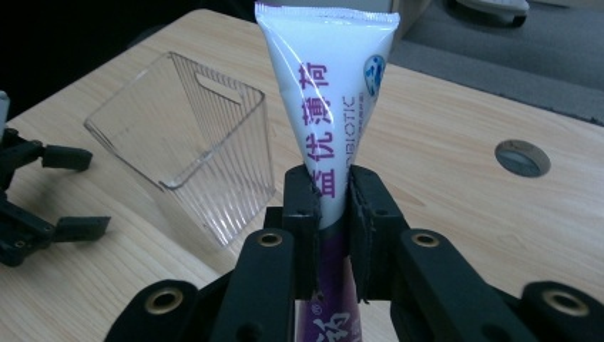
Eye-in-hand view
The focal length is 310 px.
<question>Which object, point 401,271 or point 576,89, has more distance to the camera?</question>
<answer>point 576,89</answer>
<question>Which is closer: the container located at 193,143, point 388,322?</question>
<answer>point 388,322</answer>
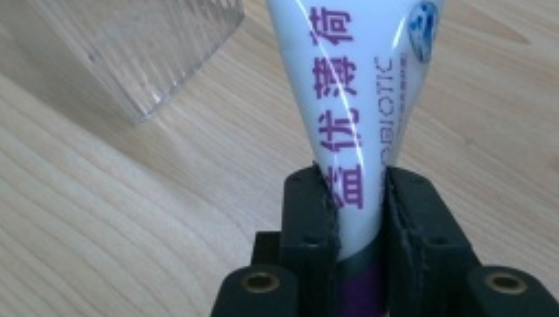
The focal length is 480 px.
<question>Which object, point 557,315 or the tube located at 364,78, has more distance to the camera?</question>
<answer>the tube located at 364,78</answer>
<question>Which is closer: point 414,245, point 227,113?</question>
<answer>point 414,245</answer>
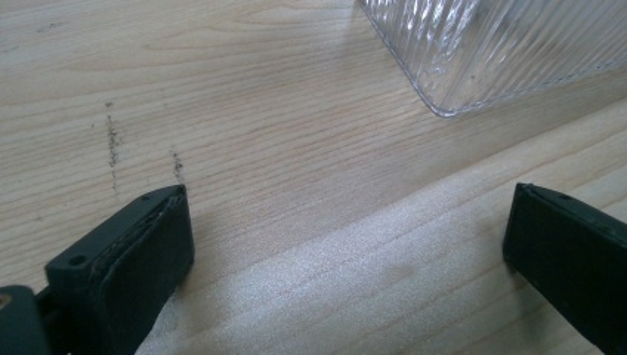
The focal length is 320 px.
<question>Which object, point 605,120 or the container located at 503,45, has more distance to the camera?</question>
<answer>point 605,120</answer>
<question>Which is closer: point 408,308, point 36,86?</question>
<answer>point 408,308</answer>
